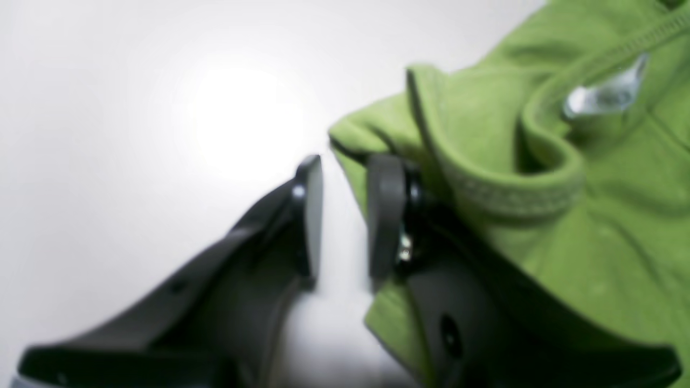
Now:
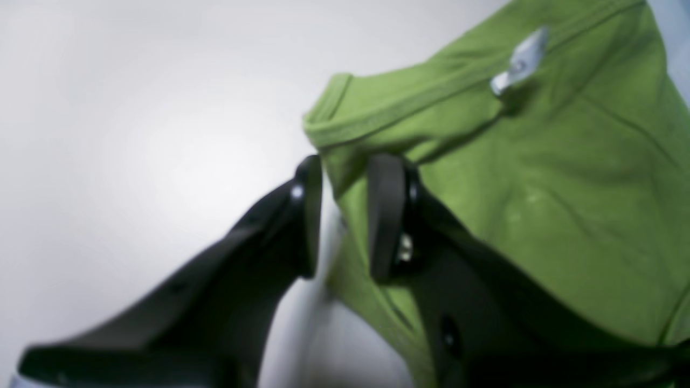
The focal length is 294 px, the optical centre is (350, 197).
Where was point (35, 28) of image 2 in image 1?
out of view
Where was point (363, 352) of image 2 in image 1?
hidden
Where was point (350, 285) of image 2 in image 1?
hidden
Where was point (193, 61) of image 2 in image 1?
out of view
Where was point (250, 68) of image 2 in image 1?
out of view
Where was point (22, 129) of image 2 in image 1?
out of view
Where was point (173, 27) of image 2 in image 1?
out of view
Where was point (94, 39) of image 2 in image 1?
out of view
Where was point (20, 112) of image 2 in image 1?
out of view
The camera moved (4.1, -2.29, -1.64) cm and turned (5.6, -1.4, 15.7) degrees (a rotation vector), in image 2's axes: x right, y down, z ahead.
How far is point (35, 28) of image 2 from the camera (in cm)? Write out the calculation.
Match in image 1: out of view, so can't triangulate
Estimated depth ≈ 12.4 cm
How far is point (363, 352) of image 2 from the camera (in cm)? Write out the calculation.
Match in image 1: hidden, so can't triangulate
Estimated depth ≈ 11.3 cm
